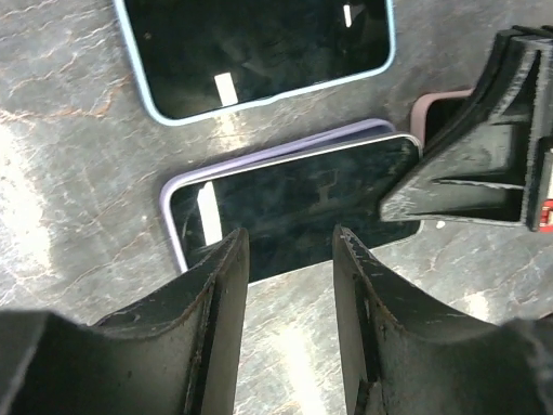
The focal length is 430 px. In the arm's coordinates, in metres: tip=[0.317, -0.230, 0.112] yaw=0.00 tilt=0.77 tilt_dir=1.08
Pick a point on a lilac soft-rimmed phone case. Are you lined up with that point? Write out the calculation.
Lilac soft-rimmed phone case: pixel (371, 127)
Spot straight below the gripper: (221, 187)
Error right in the image ≈ 0.098 m
Error up in the image ≈ 0.028 m
Image right, in the arm's axes = (cos(yaw), sin(yaw)) = (cos(0.00), sin(0.00)) = (1.000, 0.000)
Image up, in the arm's axes = (-sin(yaw), cos(yaw)) = (0.000, 1.000)
Move = error right · image right + error up · image up = 0.098 · (1.000, 0.000) + 0.028 · (0.000, 1.000) = (0.098, 0.028) m
New position = tip + move = (0.317, -0.230) + (0.098, 0.028) = (0.415, -0.202) m
Distance to move = √(0.098² + 0.028²) = 0.102 m
Lined up (within 0.02 m)? 0.102 ≥ 0.02, so no
